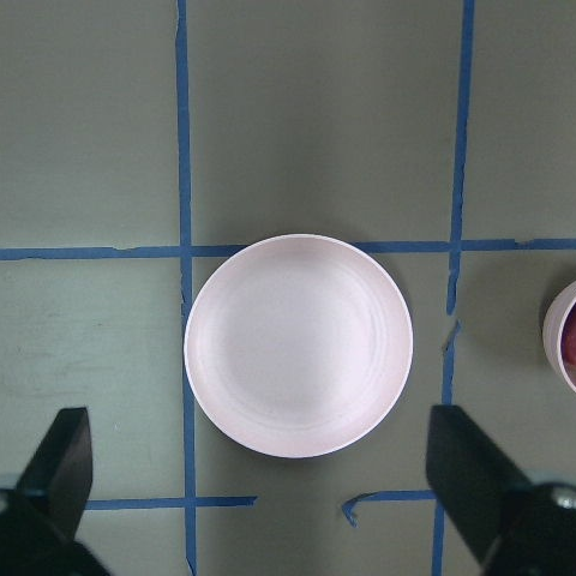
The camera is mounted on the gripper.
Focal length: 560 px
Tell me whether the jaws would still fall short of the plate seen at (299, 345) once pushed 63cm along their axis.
No
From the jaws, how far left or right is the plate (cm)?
right: 5
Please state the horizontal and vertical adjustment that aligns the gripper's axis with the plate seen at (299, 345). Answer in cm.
right: 5 and down: 9
